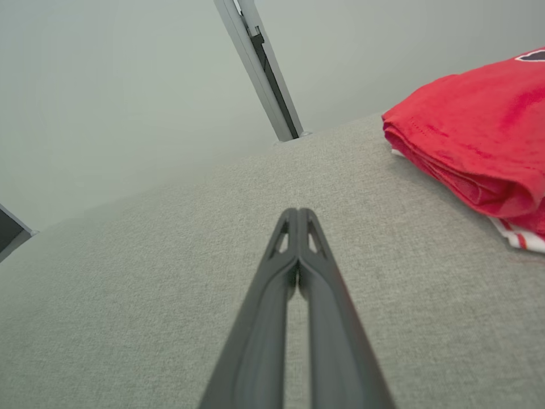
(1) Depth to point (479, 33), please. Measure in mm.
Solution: approx. 519 mm
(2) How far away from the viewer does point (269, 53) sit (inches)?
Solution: approx. 24.4 in
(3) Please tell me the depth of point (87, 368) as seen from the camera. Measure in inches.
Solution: approx. 8.9 in
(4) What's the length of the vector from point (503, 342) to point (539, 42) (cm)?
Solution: approx. 71.3 cm
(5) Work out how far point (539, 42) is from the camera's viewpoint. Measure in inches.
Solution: approx. 19.8 in
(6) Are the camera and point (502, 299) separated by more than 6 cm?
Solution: yes
